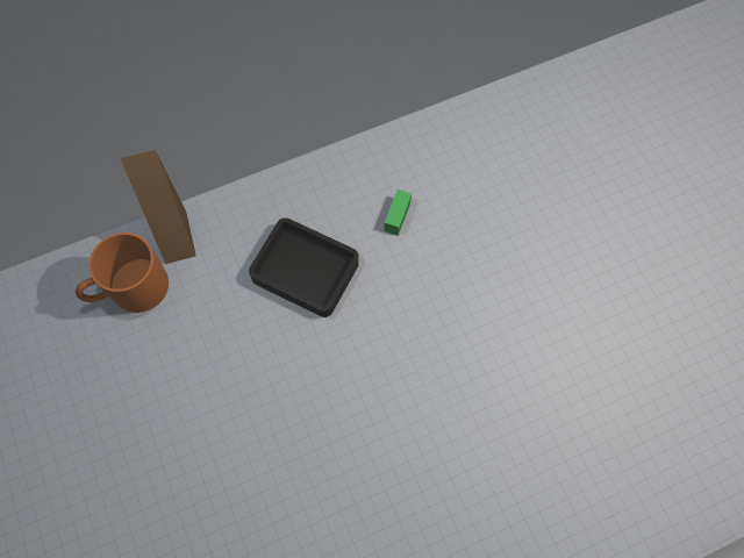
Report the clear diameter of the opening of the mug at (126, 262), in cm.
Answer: Approx. 7.9 centimetres.
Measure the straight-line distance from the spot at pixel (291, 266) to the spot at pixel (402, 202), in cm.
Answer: Approx. 18.9 centimetres.
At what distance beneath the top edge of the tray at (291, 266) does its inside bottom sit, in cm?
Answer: Approx. 2.2 centimetres.
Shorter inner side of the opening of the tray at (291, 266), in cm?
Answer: Approx. 9.1 centimetres.
